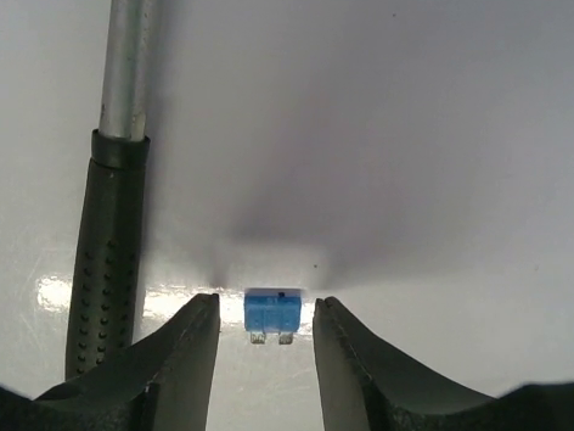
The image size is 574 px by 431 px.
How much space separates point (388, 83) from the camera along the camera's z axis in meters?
0.133

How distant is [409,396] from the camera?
70mm

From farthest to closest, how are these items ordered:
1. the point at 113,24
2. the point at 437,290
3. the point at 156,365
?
the point at 437,290, the point at 113,24, the point at 156,365

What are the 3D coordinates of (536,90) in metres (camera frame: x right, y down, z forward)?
(0.069, -0.034, 0.135)

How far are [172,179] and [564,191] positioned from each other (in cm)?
11.8

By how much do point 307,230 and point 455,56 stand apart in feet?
0.209

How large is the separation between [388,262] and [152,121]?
0.275 feet

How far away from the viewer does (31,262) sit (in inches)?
5.91

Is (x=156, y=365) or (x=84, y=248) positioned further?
(x=84, y=248)

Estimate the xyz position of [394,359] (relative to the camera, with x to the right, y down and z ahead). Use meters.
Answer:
(0.021, 0.028, 0.090)

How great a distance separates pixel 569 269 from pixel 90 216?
0.495ft

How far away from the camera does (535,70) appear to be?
0.436ft

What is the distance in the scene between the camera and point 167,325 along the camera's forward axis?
11.0 cm

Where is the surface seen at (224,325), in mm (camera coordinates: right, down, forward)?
(-22, 38, 162)

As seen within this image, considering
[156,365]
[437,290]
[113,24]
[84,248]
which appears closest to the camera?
[156,365]

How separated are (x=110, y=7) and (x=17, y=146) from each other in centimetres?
4.8

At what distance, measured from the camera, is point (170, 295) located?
15.6 cm

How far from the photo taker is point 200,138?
0.449ft

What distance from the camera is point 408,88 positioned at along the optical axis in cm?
13.4

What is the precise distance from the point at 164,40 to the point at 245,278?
2.91 inches

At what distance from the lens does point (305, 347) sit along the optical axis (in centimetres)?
16.6
